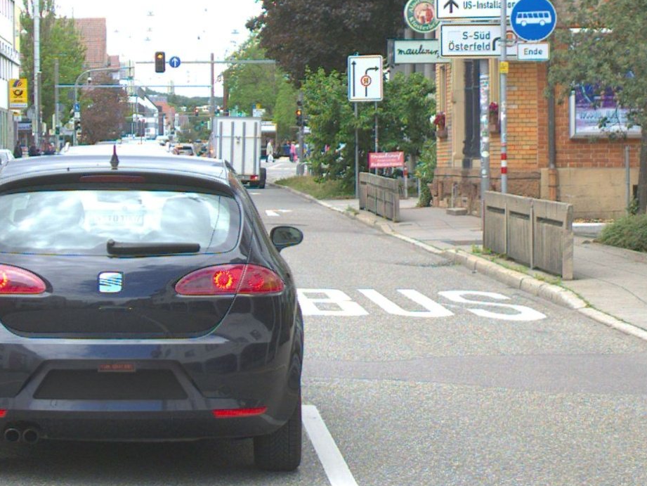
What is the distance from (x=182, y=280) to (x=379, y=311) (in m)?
11.7

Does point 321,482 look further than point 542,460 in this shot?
No

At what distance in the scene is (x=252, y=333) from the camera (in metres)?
10.2

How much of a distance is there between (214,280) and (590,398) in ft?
17.2

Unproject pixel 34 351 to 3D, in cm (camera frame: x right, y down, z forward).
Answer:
(-120, 45, 1001)

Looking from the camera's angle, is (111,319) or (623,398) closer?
(111,319)

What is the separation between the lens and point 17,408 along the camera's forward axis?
10.1m

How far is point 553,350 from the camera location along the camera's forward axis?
719 inches

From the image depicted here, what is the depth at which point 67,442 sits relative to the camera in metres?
10.1

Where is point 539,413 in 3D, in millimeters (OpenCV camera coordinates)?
(1234, 969, 13897)

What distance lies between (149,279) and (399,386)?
17.2ft

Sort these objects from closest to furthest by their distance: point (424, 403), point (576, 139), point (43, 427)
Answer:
point (43, 427) → point (424, 403) → point (576, 139)

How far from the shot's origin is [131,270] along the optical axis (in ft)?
33.1

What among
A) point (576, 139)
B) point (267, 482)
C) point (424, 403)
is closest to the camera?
point (267, 482)

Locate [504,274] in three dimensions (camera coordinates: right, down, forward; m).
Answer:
(2.14, 0.37, 28.56)

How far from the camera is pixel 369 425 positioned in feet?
43.1

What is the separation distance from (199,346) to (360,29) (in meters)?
60.0

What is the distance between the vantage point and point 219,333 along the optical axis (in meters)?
10.2

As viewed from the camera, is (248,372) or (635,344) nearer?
(248,372)

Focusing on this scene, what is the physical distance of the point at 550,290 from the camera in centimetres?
2521

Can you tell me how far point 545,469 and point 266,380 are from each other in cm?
186

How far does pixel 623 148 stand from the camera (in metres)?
41.8

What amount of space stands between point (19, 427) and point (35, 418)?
0.08m
